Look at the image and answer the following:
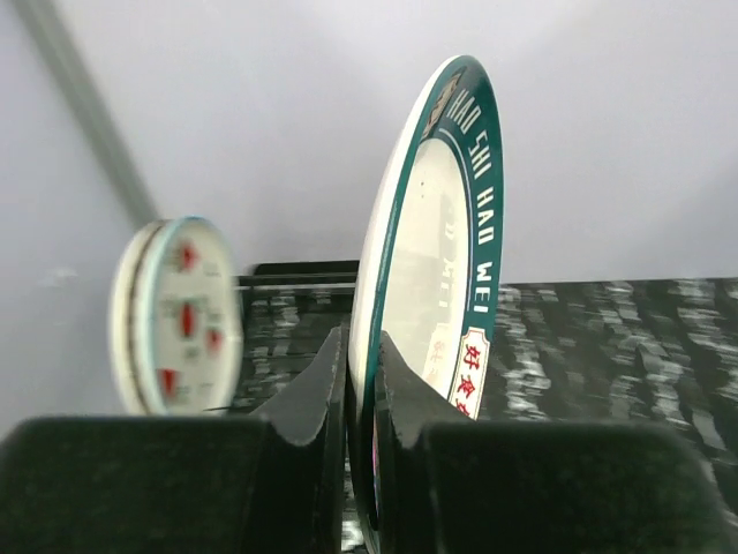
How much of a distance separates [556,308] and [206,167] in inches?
24.34

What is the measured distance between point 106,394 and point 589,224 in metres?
0.760

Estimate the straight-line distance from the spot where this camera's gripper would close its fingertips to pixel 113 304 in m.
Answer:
0.264

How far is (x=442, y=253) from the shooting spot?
233 mm

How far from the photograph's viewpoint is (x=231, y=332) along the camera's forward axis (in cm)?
51.0

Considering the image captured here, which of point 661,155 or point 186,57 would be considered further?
point 661,155

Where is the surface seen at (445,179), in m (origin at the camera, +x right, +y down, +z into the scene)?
(0.036, -0.049, 0.216)

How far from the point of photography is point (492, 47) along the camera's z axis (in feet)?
1.697

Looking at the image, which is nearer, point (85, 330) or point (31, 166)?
point (31, 166)

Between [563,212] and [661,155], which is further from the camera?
[563,212]

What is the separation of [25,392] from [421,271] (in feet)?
1.536

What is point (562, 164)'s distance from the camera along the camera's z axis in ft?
2.104

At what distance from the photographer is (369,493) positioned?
0.109 metres

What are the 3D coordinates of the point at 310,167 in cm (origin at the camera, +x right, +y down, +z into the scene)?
(-8.5, -16.1, 63.7)

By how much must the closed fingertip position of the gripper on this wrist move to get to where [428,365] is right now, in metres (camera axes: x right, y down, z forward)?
(0.032, 0.025, 0.087)

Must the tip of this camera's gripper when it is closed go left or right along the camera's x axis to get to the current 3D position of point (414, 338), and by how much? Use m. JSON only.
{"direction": "right", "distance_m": 0.023}

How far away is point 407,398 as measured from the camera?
87mm

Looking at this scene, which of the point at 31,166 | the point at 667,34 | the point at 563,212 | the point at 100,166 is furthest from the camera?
the point at 563,212

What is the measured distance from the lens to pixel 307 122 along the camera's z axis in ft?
1.917

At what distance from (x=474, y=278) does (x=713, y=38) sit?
49.9cm

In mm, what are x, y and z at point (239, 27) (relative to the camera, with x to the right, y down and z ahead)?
(-146, -283, 496)

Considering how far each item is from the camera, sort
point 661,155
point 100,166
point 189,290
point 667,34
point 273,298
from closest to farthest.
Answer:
point 189,290
point 667,34
point 100,166
point 661,155
point 273,298

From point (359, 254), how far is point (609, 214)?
0.411 metres

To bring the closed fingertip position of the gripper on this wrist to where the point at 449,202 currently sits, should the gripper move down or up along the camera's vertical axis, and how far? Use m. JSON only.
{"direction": "up", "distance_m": 0.059}

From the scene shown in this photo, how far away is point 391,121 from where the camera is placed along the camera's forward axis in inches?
23.02

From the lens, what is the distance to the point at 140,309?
32.8cm

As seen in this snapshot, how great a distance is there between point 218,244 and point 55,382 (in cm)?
24.8
